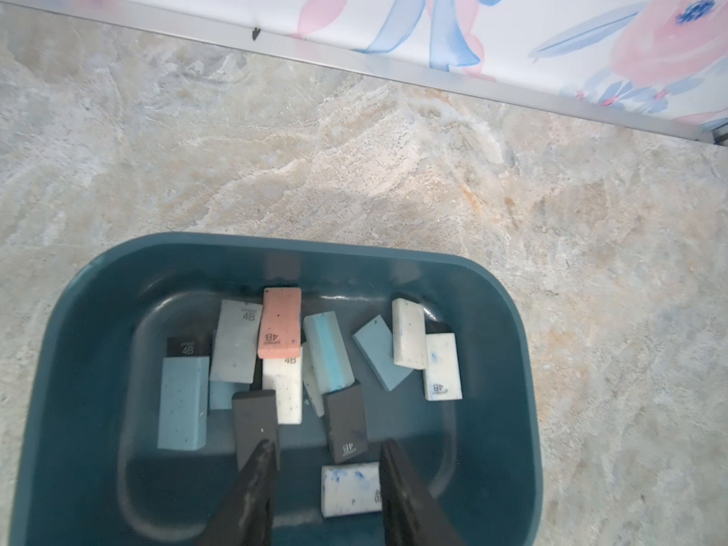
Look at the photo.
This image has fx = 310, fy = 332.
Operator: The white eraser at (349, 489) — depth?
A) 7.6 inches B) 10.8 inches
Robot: A
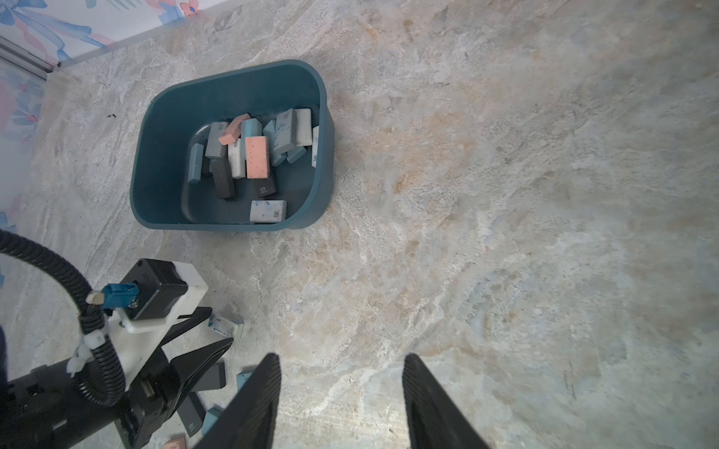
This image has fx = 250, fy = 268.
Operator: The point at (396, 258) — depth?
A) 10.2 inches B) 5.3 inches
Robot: A
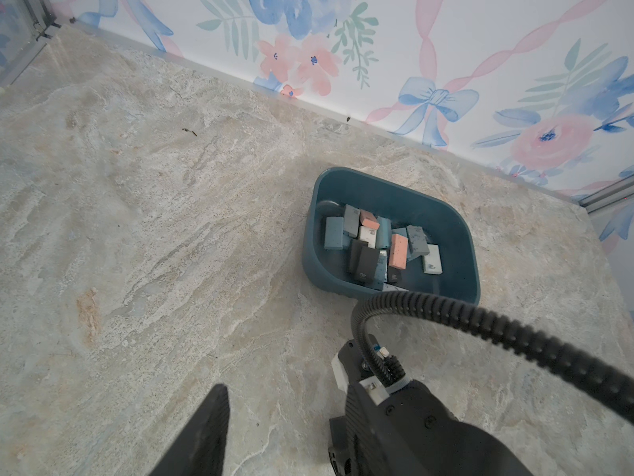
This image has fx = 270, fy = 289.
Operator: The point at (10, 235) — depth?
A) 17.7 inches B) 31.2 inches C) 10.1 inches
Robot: C
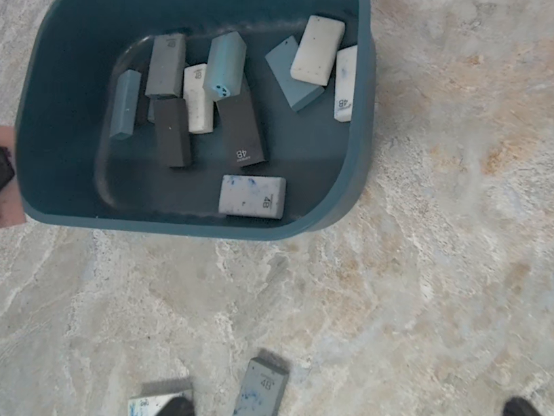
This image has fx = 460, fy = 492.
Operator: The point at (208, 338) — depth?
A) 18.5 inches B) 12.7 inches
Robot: B
